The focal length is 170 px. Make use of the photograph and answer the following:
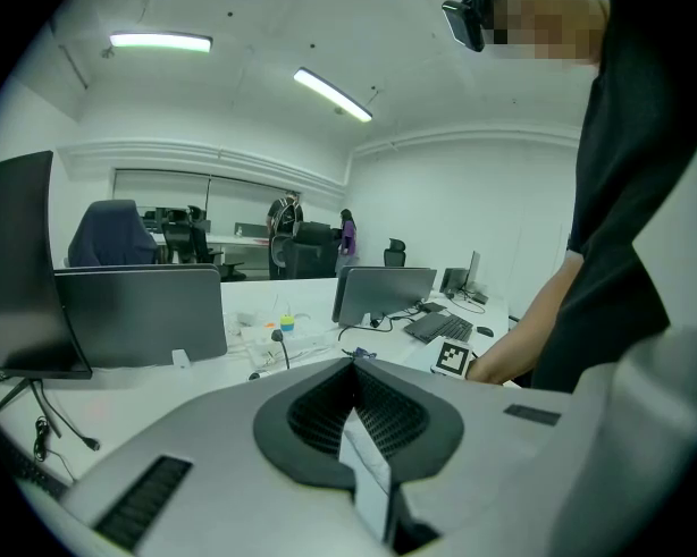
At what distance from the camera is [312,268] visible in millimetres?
1424

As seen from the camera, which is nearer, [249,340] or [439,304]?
[249,340]

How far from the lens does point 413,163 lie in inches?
102.22

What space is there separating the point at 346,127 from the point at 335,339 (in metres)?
3.998

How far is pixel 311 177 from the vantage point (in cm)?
295.1

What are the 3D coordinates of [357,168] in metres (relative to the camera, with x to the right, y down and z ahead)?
(0.190, -2.581, 3.595)

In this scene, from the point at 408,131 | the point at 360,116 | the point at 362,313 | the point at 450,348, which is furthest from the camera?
the point at 408,131

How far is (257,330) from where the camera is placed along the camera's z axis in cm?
50.2

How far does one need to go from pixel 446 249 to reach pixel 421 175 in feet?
4.443

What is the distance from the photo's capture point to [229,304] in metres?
0.680

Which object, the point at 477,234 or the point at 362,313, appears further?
the point at 477,234

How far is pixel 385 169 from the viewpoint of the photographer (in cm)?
303.4

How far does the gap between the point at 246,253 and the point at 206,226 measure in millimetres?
922

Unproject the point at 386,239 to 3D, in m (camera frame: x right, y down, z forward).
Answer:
(0.713, -0.728, 3.131)

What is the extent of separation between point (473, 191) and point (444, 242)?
87.6cm

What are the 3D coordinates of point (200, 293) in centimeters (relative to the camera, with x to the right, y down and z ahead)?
(-33.2, 3.4, 31.7)

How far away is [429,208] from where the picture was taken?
247.8 centimetres

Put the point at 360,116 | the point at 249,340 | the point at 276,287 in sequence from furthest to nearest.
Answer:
the point at 360,116 > the point at 276,287 > the point at 249,340

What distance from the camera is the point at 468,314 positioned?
108.1 centimetres

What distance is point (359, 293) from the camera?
2.150 feet

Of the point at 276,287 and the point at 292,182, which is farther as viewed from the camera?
the point at 292,182

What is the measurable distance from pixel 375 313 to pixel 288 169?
3013 mm

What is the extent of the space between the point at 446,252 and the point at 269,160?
3.096 m
